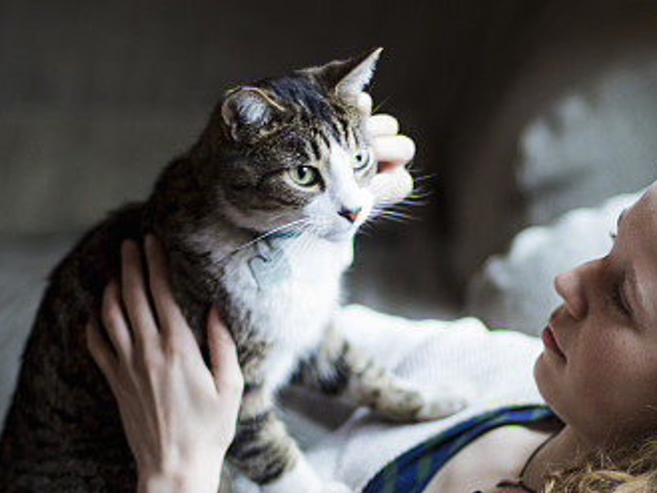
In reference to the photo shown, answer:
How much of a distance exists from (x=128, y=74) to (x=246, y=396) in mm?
1518

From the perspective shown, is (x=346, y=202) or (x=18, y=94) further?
(x=18, y=94)

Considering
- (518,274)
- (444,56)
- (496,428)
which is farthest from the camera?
(444,56)

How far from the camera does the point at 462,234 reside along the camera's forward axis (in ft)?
7.41

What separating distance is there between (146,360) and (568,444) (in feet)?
1.41

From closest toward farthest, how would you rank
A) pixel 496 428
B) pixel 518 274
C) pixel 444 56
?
pixel 496 428, pixel 518 274, pixel 444 56

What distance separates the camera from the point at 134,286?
136 centimetres

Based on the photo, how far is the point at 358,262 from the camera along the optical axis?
2432 millimetres

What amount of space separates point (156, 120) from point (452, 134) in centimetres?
63

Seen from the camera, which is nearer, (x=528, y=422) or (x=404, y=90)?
(x=528, y=422)

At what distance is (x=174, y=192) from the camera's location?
143 centimetres

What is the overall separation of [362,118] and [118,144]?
1.27m

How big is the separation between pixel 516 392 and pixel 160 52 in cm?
160

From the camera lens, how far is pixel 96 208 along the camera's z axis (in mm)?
2607

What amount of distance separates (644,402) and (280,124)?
515 mm

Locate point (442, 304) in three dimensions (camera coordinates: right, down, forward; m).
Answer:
(0.20, 0.10, 2.26)

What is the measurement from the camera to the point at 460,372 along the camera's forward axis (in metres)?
1.47

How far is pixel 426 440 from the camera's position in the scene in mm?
1326

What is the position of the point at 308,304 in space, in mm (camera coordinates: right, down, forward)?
(-22, 65, 1423)

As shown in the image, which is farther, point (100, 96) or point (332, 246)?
point (100, 96)

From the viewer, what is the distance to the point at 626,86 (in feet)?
6.70

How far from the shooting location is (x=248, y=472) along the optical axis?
4.48 feet

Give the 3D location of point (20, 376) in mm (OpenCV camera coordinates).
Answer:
(-367, 155, 1523)
